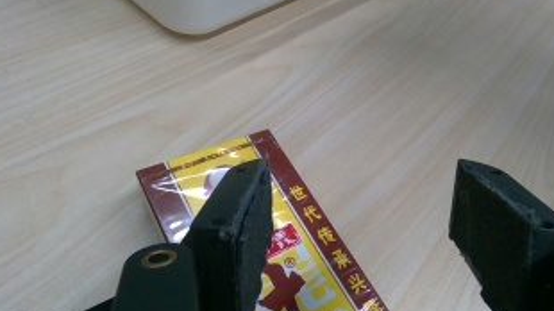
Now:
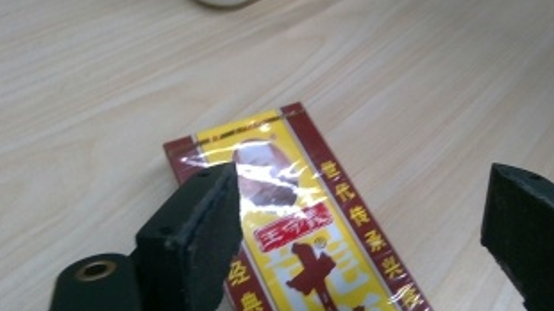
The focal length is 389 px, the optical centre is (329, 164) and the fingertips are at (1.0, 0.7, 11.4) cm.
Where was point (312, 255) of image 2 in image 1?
[282, 274]
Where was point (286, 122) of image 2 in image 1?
[255, 149]
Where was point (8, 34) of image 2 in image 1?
out of view
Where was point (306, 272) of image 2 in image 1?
[277, 291]
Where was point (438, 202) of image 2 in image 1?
[399, 221]
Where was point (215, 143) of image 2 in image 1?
[187, 170]
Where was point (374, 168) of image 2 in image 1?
[338, 192]
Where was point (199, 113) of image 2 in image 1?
[169, 141]
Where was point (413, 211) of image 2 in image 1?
[376, 231]
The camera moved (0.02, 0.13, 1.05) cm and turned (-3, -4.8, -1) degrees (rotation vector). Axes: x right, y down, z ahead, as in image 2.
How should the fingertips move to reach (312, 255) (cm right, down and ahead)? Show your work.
Same point in image 1: (282, 274)
Lens distortion: small
With the camera's turn undone = (282, 274) rotated by (3, 4.8, 1) degrees = (314, 251)
Shift in y = 251 - 255 = -4 px, too small to triangulate
Estimated depth ~ 13.3 cm
Right of the camera = (x - centre x) * depth / focal length = (312 - 329) * 13.3 / 389 = -0.6 cm
Down from the camera = (y - centre y) * depth / focal length = (255 - 164) * 13.3 / 389 = 3.1 cm
From the fingertips = (right, down, depth) - fingertips = (-0.6, 3.1, 13.3) - (1.0, 0.7, 11.4) = (-1.6, 2.4, 1.9) cm
Between the fingers? no
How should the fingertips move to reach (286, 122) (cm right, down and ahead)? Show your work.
Same point in image 1: (255, 149)
Lens distortion: small
With the camera's turn undone = (255, 149) rotated by (3, 4.8, 1) degrees = (289, 128)
Shift in y = 128 - 122 = 6 px, too small to triangulate
Estimated depth ~ 16.1 cm
Right of the camera = (x - centre x) * depth / focal length = (286 - 329) * 16.1 / 389 = -1.8 cm
Down from the camera = (y - centre y) * depth / focal length = (122 - 164) * 16.1 / 389 = -1.7 cm
From the fingertips = (right, down, depth) - fingertips = (-1.8, -1.7, 16.1) - (1.0, 0.7, 11.4) = (-2.8, -2.4, 4.7) cm
Between the fingers? no
